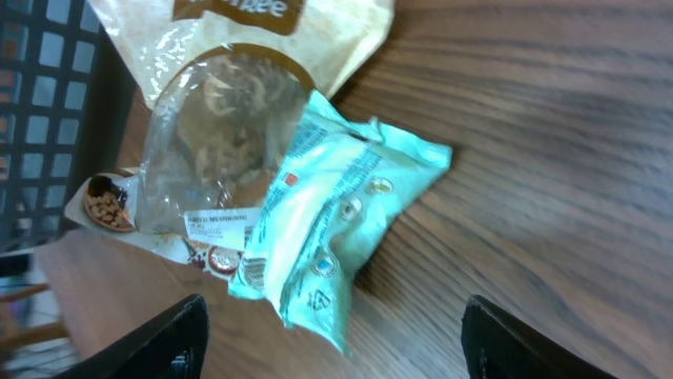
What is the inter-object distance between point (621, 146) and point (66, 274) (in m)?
0.600

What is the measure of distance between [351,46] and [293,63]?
30mm

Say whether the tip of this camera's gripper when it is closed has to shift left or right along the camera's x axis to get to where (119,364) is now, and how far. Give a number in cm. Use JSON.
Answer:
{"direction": "left", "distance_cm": 3.7}

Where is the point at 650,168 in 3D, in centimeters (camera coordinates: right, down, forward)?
(11.7, -0.7, 12.5)

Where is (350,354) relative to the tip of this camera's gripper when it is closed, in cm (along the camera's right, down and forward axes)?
(1.0, 6.3, 10.6)

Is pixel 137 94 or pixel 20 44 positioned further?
pixel 137 94

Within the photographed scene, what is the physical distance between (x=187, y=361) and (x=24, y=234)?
1.273 feet

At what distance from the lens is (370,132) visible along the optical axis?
0.161 m

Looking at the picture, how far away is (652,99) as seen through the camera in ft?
0.409

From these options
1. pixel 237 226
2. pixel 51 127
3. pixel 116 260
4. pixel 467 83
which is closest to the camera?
pixel 467 83

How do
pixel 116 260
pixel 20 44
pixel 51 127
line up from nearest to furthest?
pixel 20 44 < pixel 51 127 < pixel 116 260

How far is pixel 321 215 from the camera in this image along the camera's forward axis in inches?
6.13

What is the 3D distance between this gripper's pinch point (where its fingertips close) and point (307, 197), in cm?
6.8

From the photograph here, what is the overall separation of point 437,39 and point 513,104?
0.164ft

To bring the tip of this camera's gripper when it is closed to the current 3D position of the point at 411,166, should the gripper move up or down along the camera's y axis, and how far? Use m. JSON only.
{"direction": "up", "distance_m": 0.045}

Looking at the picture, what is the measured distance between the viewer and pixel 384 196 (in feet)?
0.535

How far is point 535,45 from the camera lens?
145mm

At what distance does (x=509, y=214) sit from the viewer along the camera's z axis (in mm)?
152

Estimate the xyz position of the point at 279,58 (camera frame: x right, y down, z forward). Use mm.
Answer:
(-27, -64, 169)

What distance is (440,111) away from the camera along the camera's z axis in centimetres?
16.9

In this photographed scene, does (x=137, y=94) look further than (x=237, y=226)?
Yes

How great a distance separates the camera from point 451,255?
0.167 meters

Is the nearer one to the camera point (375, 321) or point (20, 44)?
point (375, 321)

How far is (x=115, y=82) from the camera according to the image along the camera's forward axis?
0.335m

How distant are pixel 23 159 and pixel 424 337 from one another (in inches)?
14.67

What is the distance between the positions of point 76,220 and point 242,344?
5.57 inches

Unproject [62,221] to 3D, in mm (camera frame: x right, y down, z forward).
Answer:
(-299, 37, 372)
